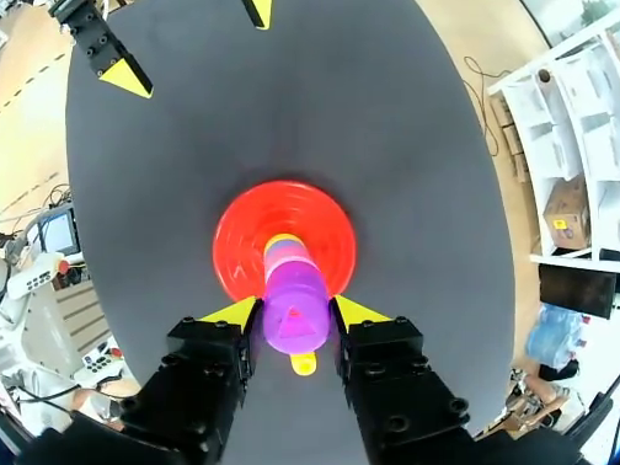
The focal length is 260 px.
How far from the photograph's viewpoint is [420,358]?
2.96 inches

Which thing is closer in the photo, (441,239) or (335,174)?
(335,174)

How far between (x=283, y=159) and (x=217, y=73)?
15.6 centimetres

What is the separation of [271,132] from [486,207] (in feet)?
1.17

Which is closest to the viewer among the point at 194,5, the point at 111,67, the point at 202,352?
the point at 202,352

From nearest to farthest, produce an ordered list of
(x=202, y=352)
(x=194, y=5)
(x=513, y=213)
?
(x=202, y=352) → (x=194, y=5) → (x=513, y=213)

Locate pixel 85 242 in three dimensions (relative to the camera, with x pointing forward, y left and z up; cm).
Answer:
(27.9, 33.1, -2.6)

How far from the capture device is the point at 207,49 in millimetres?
281

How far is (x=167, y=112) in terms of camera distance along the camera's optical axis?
28.3 cm

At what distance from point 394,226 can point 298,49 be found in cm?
28.3

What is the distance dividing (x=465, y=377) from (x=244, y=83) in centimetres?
62.7

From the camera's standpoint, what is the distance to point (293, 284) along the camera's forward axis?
108mm

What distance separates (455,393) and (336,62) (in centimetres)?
62.1

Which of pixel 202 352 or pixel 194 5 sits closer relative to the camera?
pixel 202 352

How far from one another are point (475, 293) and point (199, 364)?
43.5 cm

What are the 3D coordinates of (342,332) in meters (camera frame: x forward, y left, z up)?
(0.087, -0.012, -0.036)

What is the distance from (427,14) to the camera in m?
1.06

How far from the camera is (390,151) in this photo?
12.95 inches

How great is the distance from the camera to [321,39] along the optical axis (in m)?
0.30

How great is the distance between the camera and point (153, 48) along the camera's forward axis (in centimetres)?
26.7

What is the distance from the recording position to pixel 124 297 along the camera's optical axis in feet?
0.96

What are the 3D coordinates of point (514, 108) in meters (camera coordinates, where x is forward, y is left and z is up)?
(1.005, -1.174, 0.659)
